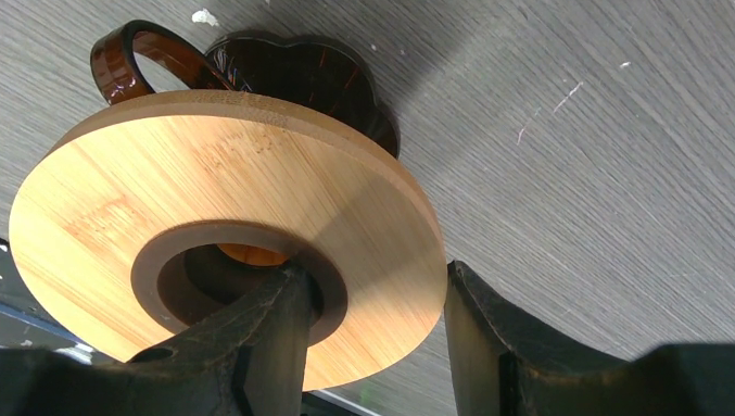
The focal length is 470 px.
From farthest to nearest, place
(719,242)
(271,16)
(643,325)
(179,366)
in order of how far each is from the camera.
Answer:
1. (643,325)
2. (719,242)
3. (271,16)
4. (179,366)

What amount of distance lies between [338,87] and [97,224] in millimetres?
106

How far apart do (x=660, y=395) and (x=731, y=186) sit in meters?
0.242

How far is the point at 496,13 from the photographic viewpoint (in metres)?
0.179

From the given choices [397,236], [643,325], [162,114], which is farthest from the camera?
[643,325]

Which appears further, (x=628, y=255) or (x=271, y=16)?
(x=628, y=255)

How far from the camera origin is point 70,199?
0.376 ft

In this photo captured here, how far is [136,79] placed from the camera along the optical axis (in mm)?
129

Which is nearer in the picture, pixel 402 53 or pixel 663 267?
pixel 402 53

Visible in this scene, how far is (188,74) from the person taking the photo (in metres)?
0.157

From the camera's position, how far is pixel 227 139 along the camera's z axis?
0.103 metres

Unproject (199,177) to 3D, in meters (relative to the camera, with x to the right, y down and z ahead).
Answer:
(-0.039, -0.007, 0.110)

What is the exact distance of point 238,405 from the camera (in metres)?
0.073

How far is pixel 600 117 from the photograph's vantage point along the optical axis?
0.669 feet

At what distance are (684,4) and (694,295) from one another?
0.600 ft

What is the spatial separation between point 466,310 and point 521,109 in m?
0.127

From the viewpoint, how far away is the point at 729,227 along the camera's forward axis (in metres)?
0.238

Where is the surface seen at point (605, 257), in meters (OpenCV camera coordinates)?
(0.134, 0.028, 0.258)

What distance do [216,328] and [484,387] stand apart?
0.052 m

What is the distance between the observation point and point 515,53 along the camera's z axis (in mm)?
189

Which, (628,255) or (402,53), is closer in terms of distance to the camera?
(402,53)

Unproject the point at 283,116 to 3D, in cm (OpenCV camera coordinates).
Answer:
(-1.8, -2.0, 10.4)

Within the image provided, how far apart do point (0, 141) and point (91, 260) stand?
0.155 m
